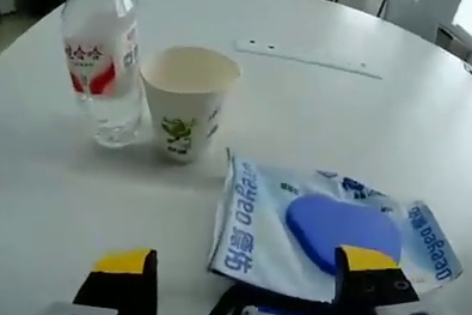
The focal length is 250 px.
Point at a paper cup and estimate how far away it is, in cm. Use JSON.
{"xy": [187, 79], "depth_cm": 20.3}
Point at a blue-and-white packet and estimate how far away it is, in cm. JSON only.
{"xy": [256, 250], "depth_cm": 13.8}
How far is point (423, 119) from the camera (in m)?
0.370
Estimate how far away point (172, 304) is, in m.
0.135
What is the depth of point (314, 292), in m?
0.123
